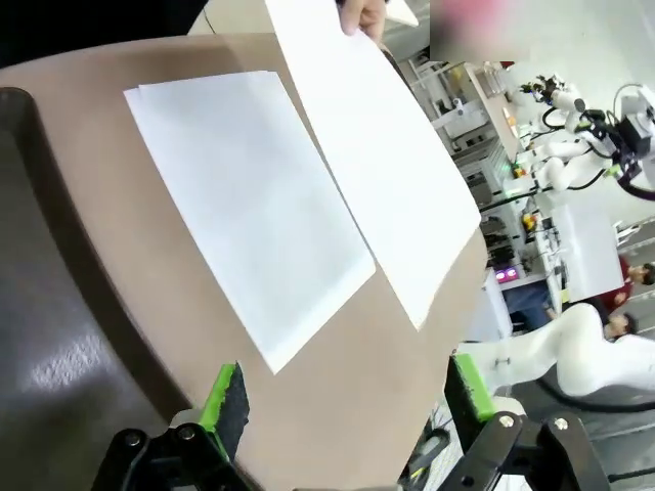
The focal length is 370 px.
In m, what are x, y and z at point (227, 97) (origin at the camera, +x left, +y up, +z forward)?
(0.109, 0.168, 0.379)

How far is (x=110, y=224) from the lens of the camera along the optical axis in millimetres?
251

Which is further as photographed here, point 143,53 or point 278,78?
point 278,78

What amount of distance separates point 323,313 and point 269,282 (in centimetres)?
7.6

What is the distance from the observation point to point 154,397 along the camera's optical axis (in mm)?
230

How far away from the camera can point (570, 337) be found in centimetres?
66.9

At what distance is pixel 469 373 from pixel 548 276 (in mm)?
2396

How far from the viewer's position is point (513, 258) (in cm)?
223.0

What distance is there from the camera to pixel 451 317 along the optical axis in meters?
0.633

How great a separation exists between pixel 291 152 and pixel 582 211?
221.0 cm

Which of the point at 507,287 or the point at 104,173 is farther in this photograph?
the point at 507,287

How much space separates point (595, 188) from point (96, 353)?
2.495 m

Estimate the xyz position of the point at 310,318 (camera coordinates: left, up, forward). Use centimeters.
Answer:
(1.6, -7.2, 38.0)

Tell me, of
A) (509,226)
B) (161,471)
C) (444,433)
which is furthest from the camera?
(509,226)

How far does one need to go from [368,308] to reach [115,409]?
319 millimetres

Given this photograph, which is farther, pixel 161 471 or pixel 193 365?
pixel 193 365

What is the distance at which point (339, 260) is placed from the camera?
43.9 cm

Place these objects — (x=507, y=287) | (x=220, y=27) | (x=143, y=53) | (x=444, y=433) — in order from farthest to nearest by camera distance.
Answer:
(x=507, y=287), (x=220, y=27), (x=444, y=433), (x=143, y=53)

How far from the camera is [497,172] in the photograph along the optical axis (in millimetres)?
2013

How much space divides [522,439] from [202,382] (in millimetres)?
248

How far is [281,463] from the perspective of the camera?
0.298 meters

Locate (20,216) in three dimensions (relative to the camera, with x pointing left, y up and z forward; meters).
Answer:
(0.211, 0.023, 0.194)

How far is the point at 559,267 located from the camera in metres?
2.125
